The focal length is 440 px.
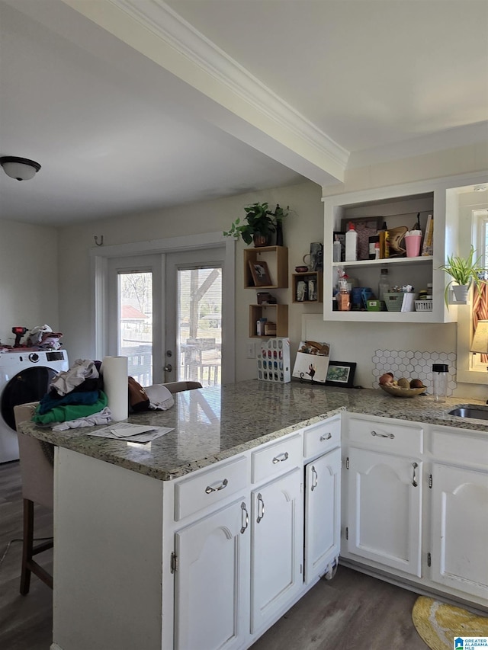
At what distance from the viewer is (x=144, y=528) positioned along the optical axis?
1.38m

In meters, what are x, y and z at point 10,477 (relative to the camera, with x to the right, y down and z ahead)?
(-1.92, 1.25, 3.65)

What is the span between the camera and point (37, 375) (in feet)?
13.5

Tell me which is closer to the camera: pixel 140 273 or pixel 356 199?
pixel 356 199

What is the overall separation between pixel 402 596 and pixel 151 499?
155cm

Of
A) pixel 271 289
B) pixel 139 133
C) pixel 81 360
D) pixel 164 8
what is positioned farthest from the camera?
pixel 271 289

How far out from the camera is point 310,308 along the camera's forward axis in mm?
3174

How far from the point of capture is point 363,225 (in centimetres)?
284

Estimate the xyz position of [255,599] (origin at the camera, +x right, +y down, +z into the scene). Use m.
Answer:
(0.05, 1.06, 1.72)

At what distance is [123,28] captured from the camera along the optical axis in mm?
1354

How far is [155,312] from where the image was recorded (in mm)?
4281

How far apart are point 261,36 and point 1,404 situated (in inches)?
143

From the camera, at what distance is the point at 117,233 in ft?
14.7

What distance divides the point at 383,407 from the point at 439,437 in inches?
12.6

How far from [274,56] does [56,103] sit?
42.3 inches

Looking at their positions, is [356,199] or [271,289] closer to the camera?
[356,199]

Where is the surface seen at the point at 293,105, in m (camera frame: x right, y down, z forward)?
(0.23, -1.02, 2.06)

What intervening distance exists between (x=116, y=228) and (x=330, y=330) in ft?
8.42

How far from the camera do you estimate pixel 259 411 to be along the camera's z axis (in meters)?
2.16

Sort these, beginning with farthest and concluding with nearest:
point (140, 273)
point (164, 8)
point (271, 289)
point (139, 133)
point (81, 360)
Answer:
point (140, 273), point (271, 289), point (139, 133), point (81, 360), point (164, 8)

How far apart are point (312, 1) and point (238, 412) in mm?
1640

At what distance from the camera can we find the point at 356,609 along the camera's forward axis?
207 cm

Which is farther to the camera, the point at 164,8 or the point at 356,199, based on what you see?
the point at 356,199
